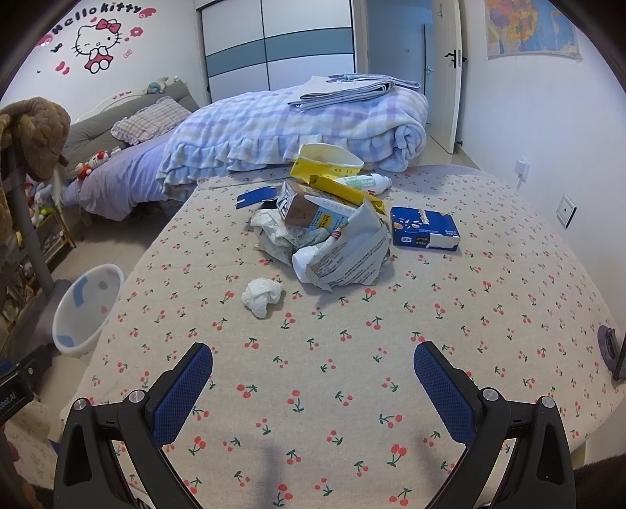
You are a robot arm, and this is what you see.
(1) How far away does the blue box seen at (425, 233) sit from the point where this was shot?
A. 27.6 centimeters
B. 92.3 centimeters
C. 50.5 centimeters
Solution: A
(2) How far off is the crumpled white tissue seen at (261, 296) from whoever took this picture?
A. 11.0 centimeters
B. 5.3 centimeters
C. 46.5 centimeters
D. 22.6 centimeters
Solution: D
(3) i need the depth for the spot at (333, 403)
A. 16.7 centimeters
B. 7.8 centimeters
Solution: A
(4) What's the depth of the checked blanket seen at (273, 129) in this frame?
A. 42.0 centimeters
B. 8.6 centimeters
C. 24.8 centimeters
D. 14.7 centimeters
Solution: A
(5) Say whether the cherry-print tablecloth seen at (352, 372) is located less than 10 centimeters from the camera that shot this.
A. No
B. Yes
Solution: A
(6) Where along the depth axis is the spot at (460, 397), counting from the camera?
A. 3.6 centimeters
B. 11.7 centimeters
C. 6.5 centimeters
D. 2.0 centimeters
Solution: C
